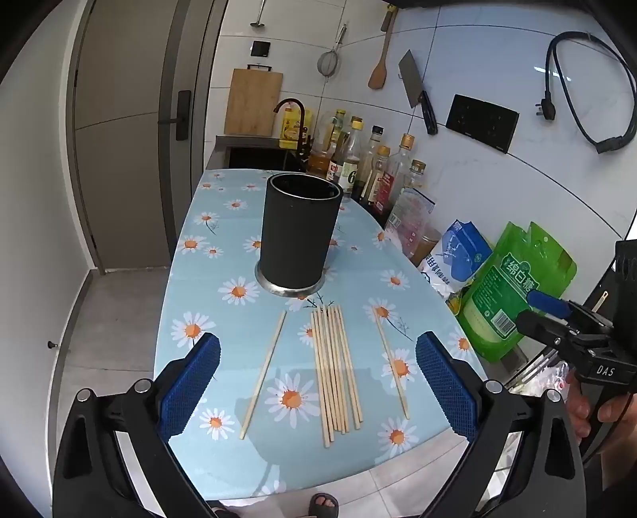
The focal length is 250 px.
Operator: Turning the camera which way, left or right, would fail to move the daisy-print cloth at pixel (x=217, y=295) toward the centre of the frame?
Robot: Right.
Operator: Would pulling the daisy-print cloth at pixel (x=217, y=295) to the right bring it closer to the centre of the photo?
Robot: Yes.
